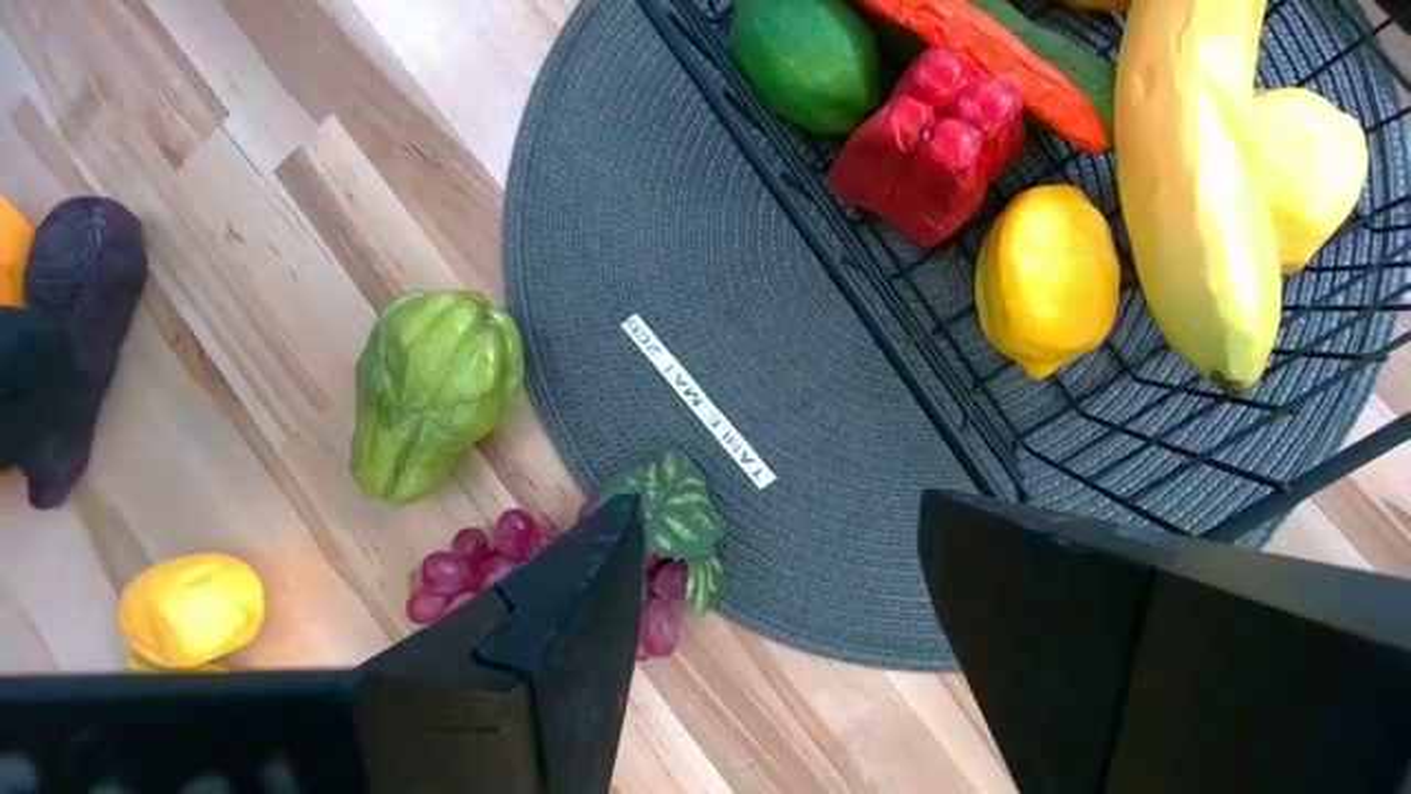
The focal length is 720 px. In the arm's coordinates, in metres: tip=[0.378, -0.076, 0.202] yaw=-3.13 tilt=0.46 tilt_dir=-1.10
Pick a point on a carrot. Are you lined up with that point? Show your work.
Carrot: at (1061, 102)
Going straight down, the gripper lands at: (845, 463)
Offset right in the image ~ 0.079 m
Offset up in the image ~ 0.131 m
Image right, in the arm's axes = (cos(yaw), sin(yaw)) = (cos(-3.13), sin(-3.13)) = (-1.000, -0.012)
Image up, in the arm's axes = (-sin(yaw), cos(yaw)) = (0.012, -1.000)
Move = offset right * image right + offset up * image up = 0.079 * (-1.000, -0.012) + 0.131 * (0.012, -1.000) = (-0.077, -0.132) m
Goal = tip + move = (0.378, -0.076) + (-0.077, -0.132) = (0.301, -0.208) m
Distance to move = sqrt((-0.077)**2 + (-0.132)**2) = 0.153 m
Lined up (within 0.02 m)? 0.153 >= 0.02, so no
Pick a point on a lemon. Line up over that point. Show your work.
Lemon: at (1050, 274)
Going straight down, the gripper lands at: (845, 463)
Offset right in the image ~ 0.075 m
Offset up in the image ~ 0.070 m
Image right, in the arm's axes = (cos(yaw), sin(yaw)) = (cos(-3.13), sin(-3.13)) = (-1.000, -0.012)
Image up, in the arm's axes = (-sin(yaw), cos(yaw)) = (0.012, -1.000)
Move = offset right * image right + offset up * image up = 0.075 * (-1.000, -0.012) + 0.070 * (0.012, -1.000) = (-0.074, -0.071) m
Goal = tip + move = (0.378, -0.076) + (-0.074, -0.071) = (0.304, -0.147) m
Distance to move = sqrt((-0.074)**2 + (-0.071)**2) = 0.103 m
Already lined up (within 0.02 m)? 0.103 >= 0.02, so no
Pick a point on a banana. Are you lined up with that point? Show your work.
Banana: at (1187, 179)
Going straight down, the gripper lands at: (845, 463)
Offset right in the image ~ 0.112 m
Offset up in the image ~ 0.096 m
Image right, in the arm's axes = (cos(yaw), sin(yaw)) = (cos(-3.13), sin(-3.13)) = (-1.000, -0.012)
Image up, in the arm's axes = (-sin(yaw), cos(yaw)) = (0.012, -1.000)
Move = offset right * image right + offset up * image up = 0.112 * (-1.000, -0.012) + 0.096 * (0.012, -1.000) = (-0.111, -0.097) m
Goal = tip + move = (0.378, -0.076) + (-0.111, -0.097) = (0.267, -0.173) m
Distance to move = sqrt((-0.111)**2 + (-0.097)**2) = 0.147 m
Lined up (within 0.02 m)? 0.147 >= 0.02, so no
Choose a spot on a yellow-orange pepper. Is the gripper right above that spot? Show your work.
Yellow-orange pepper: at (192, 598)
Going straight down, the gripper lands at: (845, 463)
Offset right in the image ~ -0.292 m
Offset up in the image ~ -0.064 m
Image right, in the arm's axes = (cos(yaw), sin(yaw)) = (cos(-3.13), sin(-3.13)) = (-1.000, -0.012)
Image up, in the arm's axes = (-sin(yaw), cos(yaw)) = (0.012, -1.000)
Move = offset right * image right + offset up * image up = -0.292 * (-1.000, -0.012) + (-0.064) * (0.012, -1.000) = (0.291, 0.068) m
Goal = tip + move = (0.378, -0.076) + (0.291, 0.068) = (0.669, -0.008) m
Distance to move = sqrt(0.291**2 + 0.068**2) = 0.299 m
Lined up (within 0.02 m)? 0.299 >= 0.02, so no
